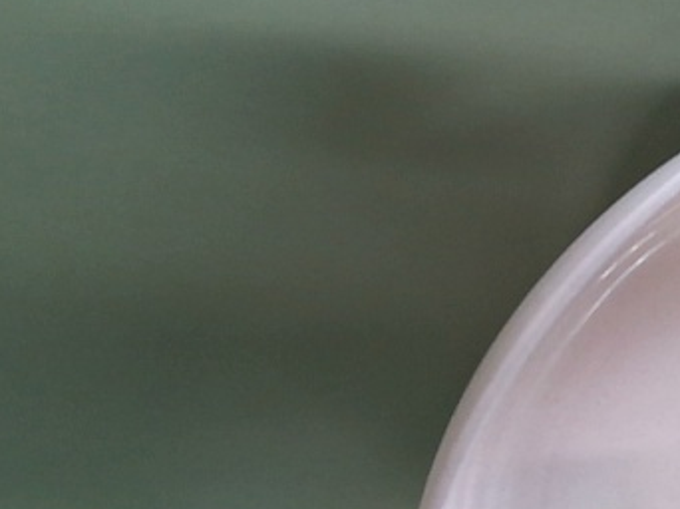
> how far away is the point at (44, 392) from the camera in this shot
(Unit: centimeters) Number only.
32.1
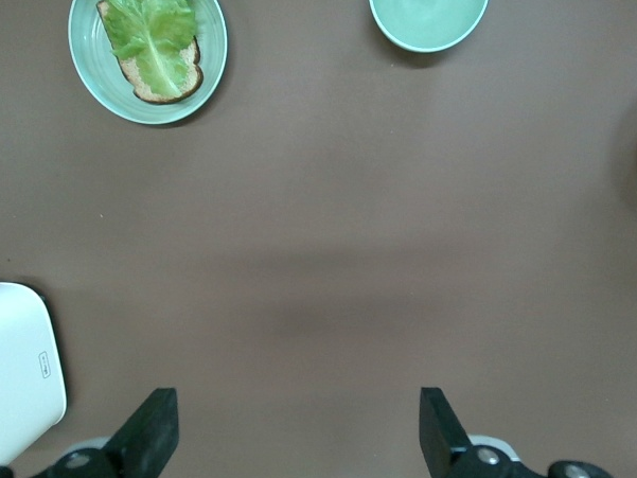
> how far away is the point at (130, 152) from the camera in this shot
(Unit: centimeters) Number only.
56.0
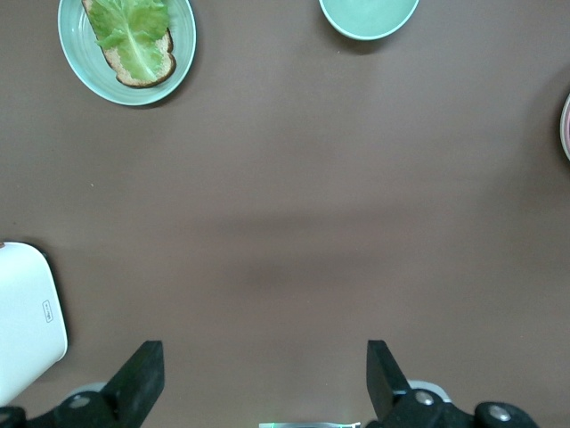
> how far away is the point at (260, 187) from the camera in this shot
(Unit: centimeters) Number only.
55.4
